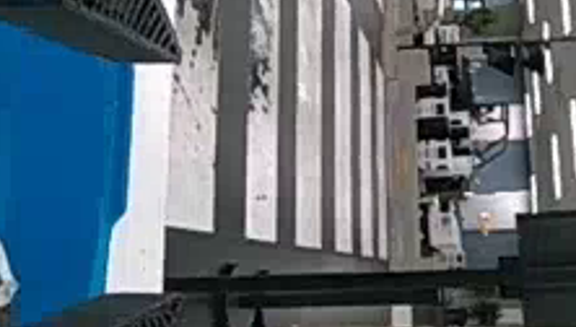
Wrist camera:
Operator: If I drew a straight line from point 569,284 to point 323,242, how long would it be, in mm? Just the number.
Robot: 2591
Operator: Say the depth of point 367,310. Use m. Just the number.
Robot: 5.213
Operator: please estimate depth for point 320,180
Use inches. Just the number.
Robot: 155.0
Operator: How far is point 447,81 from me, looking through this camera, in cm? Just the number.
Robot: 915.6
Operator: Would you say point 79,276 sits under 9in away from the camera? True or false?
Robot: False
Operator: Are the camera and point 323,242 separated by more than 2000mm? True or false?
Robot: True
